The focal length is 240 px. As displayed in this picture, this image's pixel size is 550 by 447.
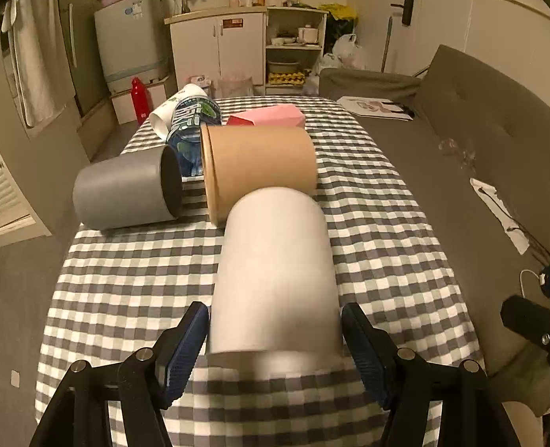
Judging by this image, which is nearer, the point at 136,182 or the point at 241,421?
the point at 241,421

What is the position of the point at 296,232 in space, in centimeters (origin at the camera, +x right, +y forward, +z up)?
(1.1, 12.2, -0.4)

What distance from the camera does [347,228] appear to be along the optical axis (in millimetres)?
219

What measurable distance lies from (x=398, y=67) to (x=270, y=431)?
180.8 centimetres

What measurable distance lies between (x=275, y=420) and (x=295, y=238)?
4.43 inches

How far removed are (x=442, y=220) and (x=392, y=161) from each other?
0.25 metres

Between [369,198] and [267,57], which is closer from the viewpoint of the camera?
[369,198]

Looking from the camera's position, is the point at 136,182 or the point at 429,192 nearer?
the point at 136,182

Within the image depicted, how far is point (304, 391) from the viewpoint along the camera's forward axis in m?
0.13

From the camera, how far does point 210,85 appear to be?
1.65 meters

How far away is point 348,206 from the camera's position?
237mm

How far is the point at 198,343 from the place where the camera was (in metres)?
0.09

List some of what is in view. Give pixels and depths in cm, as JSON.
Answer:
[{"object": "faceted pink cup", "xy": [271, 117], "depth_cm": 25.8}, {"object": "white cup", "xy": [275, 281], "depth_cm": 9.9}, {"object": "brown paper cup", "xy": [258, 168], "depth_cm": 17.4}, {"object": "table", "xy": [133, 273], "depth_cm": 18.2}, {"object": "printed blue cup", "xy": [193, 125], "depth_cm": 22.2}, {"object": "matte grey cup", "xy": [125, 189], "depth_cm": 17.5}]

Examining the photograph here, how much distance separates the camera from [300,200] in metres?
0.14

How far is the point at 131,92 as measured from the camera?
1388mm

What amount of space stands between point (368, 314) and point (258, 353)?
0.11 m

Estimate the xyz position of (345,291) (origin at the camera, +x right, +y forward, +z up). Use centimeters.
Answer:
(5.4, 17.6, -5.1)

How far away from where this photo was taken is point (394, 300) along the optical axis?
16.9cm
